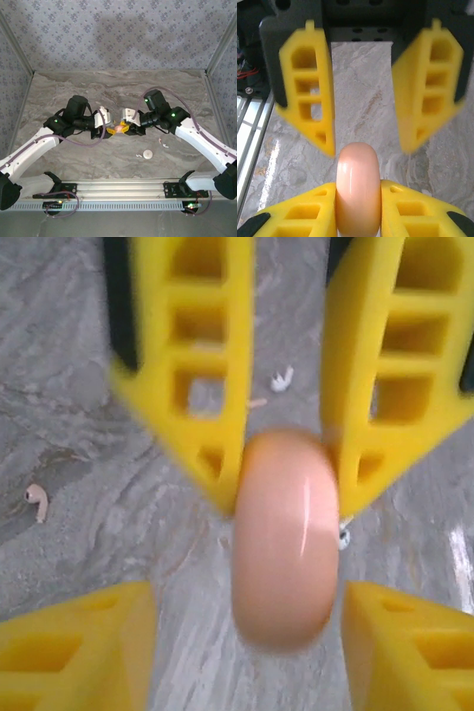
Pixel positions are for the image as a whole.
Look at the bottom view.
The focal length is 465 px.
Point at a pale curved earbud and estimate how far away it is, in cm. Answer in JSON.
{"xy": [37, 500], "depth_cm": 37.0}
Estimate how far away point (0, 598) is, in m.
0.334
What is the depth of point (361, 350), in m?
0.070
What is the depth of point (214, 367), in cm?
7.2
